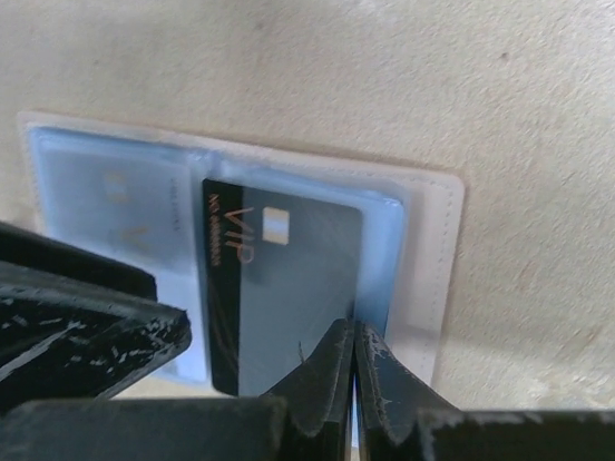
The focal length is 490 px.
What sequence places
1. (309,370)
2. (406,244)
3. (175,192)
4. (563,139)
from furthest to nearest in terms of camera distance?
(175,192)
(406,244)
(563,139)
(309,370)

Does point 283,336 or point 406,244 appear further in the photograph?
point 283,336

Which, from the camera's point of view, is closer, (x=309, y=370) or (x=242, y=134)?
(x=309, y=370)

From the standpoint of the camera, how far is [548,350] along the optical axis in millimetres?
142

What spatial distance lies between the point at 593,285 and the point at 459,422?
0.402 ft

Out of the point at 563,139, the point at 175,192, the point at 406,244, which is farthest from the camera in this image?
the point at 175,192

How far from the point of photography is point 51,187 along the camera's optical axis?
7.31 inches

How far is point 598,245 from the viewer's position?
0.126 metres

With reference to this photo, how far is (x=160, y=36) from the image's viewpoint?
15.6 centimetres

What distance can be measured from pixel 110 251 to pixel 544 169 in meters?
0.150

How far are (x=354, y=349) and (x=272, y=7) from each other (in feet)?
0.315

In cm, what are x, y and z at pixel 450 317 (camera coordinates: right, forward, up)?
(4.6, 15.1, -2.8)

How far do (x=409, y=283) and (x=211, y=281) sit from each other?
68mm

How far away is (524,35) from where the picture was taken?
0.116 meters

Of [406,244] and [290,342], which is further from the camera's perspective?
[290,342]

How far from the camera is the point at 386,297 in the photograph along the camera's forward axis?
0.490 feet

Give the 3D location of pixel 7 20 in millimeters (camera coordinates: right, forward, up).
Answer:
(-100, 176, 70)

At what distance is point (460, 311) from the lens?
14.9 centimetres

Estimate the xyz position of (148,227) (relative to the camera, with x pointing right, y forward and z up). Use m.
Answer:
(-0.054, 0.174, 0.001)

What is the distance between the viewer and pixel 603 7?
0.353ft

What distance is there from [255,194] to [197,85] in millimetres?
39

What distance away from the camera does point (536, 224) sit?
0.428 ft
